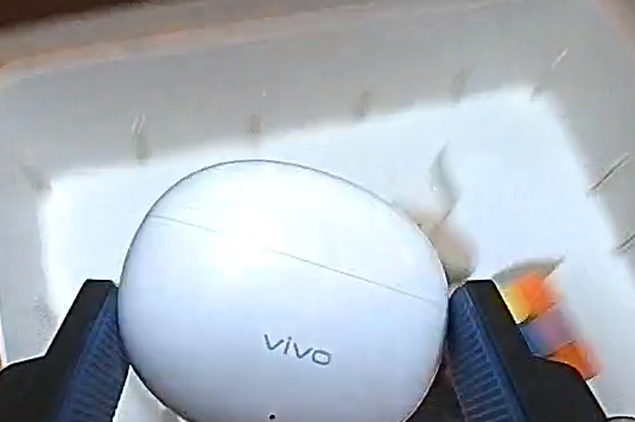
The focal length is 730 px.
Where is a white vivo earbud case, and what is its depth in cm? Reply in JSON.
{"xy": [278, 300], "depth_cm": 9.7}
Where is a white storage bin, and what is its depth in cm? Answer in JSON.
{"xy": [534, 91], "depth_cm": 41.2}
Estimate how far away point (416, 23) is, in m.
0.34
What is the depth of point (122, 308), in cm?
10.3
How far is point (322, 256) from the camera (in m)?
0.10
